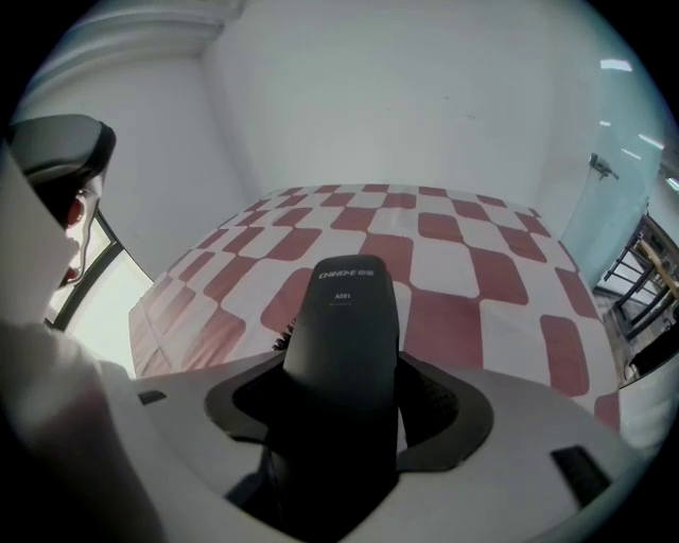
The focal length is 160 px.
> Any telephone handset in view?
yes
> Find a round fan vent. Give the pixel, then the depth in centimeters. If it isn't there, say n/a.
n/a
> From where the camera is, is the spot at (237, 197) the more distant one compared to the spot at (197, 297)?
yes
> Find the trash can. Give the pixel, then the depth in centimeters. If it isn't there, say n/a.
n/a
> What's the z-distance of the spot at (377, 224) from the camera in centimeters?
24.4 cm
